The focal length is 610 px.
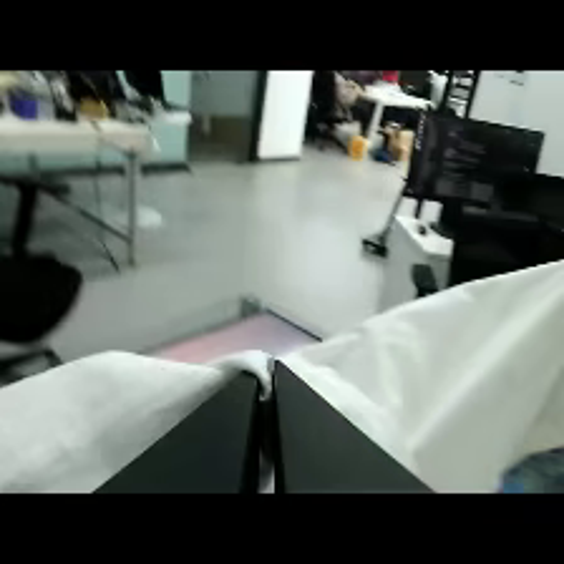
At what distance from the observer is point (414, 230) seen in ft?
9.14

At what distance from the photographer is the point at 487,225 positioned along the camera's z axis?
6.094 feet

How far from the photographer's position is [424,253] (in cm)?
256.4
